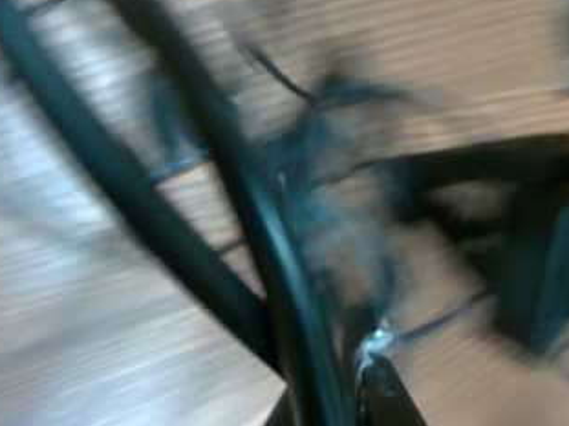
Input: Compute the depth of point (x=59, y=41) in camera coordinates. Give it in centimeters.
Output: 35.7 centimeters
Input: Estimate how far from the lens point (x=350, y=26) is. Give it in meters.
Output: 0.437 meters
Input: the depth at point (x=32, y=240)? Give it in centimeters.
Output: 34.8 centimeters
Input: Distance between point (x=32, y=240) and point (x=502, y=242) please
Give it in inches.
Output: 10.1 inches
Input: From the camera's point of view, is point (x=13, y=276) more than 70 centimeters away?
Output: No
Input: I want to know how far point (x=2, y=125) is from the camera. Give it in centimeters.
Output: 34.4 centimeters
